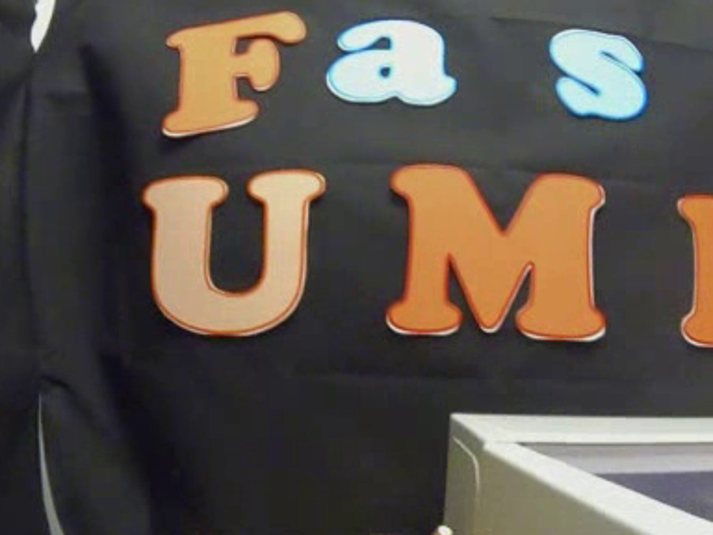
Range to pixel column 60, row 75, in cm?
Estimated at 106.9 cm.
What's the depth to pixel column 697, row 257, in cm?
Pixel column 697, row 257 sits about 92.5 cm away.
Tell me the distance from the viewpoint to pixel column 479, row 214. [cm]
Pixel column 479, row 214 sits about 95.9 cm away.
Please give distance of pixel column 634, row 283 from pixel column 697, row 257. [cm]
About 14.3 cm.
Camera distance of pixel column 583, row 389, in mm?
900 mm.
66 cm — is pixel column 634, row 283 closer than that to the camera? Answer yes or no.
no
